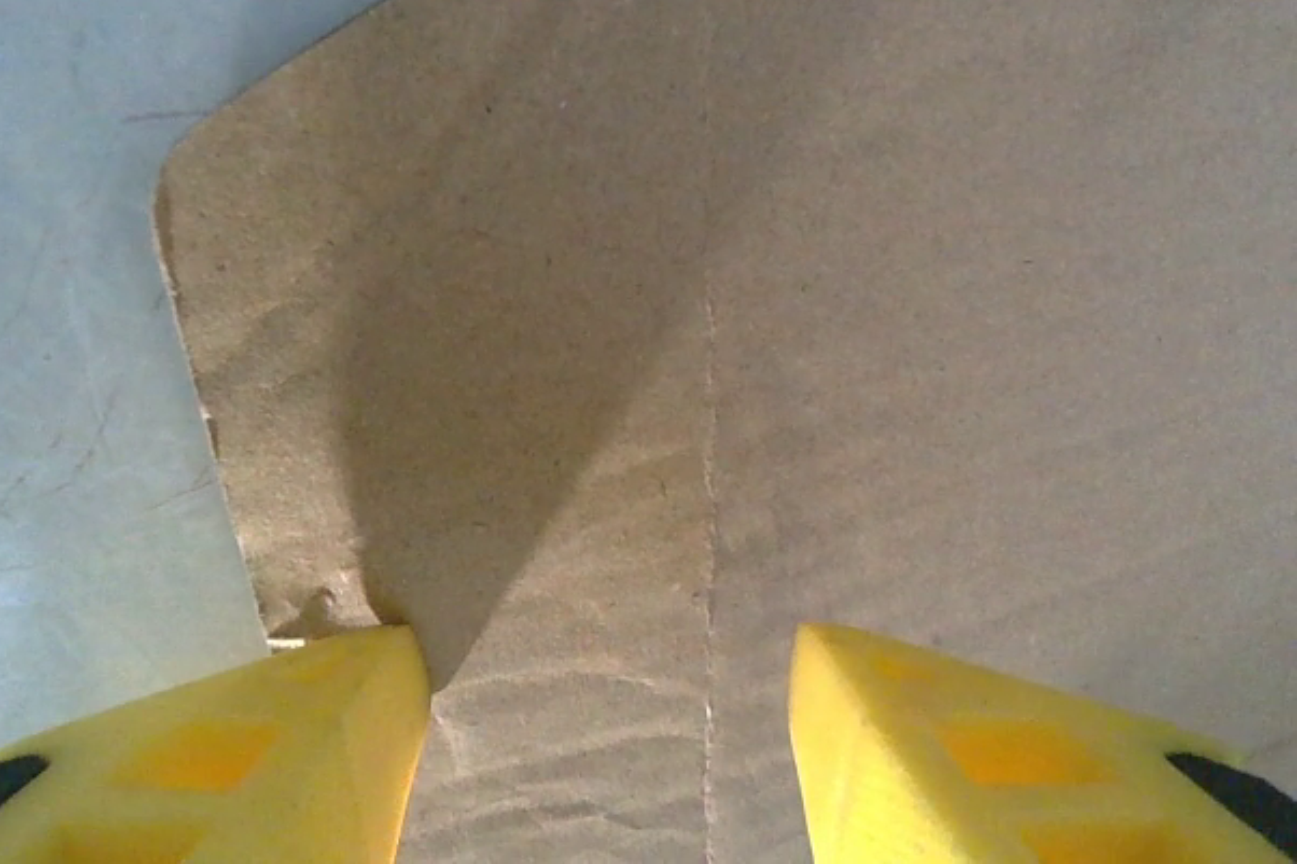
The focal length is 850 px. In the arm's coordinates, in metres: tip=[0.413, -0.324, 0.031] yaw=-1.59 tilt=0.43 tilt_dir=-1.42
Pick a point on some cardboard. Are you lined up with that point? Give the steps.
Cardboard: pixel (888, 261)
Spot straight below the gripper: (577, 629)
Offset right in the image ≈ 0.037 m
Offset up in the image ≈ 0.041 m
Image right, in the arm's axes = (cos(yaw), sin(yaw)) = (cos(-1.59), sin(-1.59)) = (-0.019, -1.000)
Image up, in the arm's axes = (-sin(yaw), cos(yaw)) = (1.000, -0.019)
Move = offset right · image right + offset up · image up = 0.037 · (-0.019, -1.000) + 0.041 · (1.000, -0.019) = (0.040, -0.038) m
Target = tip + move = (0.413, -0.324) + (0.040, -0.038) = (0.453, -0.362) m
Length of the move = √(0.040² + (-0.038)²) = 0.055 m
Lined up (within 0.02 m)? 0.055 ≥ 0.02, so no
